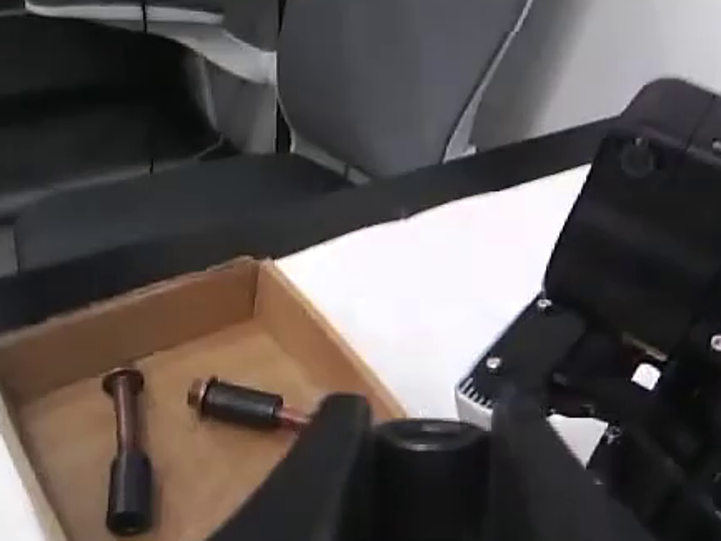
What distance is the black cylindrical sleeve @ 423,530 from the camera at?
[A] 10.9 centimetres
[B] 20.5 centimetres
[A] 10.9 centimetres
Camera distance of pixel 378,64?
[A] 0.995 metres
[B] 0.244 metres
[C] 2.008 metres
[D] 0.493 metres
[A] 0.995 metres
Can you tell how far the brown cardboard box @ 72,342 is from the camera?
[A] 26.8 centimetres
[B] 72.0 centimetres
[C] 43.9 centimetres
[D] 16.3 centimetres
[C] 43.9 centimetres
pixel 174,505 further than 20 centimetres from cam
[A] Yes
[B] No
[A] Yes
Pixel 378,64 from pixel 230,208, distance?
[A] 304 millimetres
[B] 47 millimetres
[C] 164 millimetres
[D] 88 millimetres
[A] 304 millimetres
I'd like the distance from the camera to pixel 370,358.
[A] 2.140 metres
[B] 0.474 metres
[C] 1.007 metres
[B] 0.474 metres
